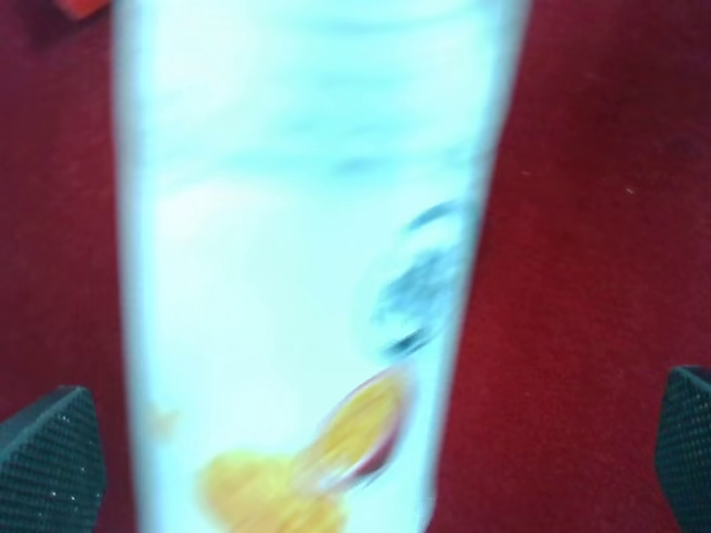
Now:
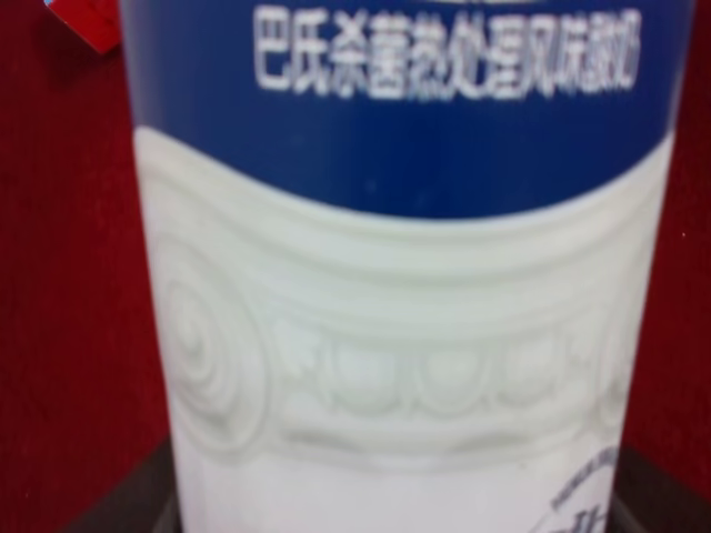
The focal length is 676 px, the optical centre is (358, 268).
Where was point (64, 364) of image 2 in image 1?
[38, 319]
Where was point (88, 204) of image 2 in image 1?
[59, 164]
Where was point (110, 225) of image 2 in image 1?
[81, 185]
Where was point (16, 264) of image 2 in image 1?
out of view
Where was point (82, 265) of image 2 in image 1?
[54, 223]
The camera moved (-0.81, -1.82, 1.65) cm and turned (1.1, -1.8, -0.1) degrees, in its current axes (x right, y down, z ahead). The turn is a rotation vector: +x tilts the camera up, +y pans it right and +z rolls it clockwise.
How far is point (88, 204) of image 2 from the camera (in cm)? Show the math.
Same point in image 1: (59, 164)
Lens distortion: small
With the camera's turn undone = (59, 164) rotated by (-1.1, 1.8, 0.1) degrees = (85, 178)
Shift in y = 178 - 204 = -26 px
Pixels from centre = 178 - 268 = -90 px
Depth = (focal length × move down - pixels from centre × move ahead) / shift = (676 × (-1.82) - (-90) × 1.65) / (-26) = (-1230.32 - (-148.5)) / (-26) = -1081.82 / (-26) = 41.6 cm
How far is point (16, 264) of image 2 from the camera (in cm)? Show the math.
Same point in image 1: out of view, so can't triangulate
Estimated depth ≈ 41.3 cm
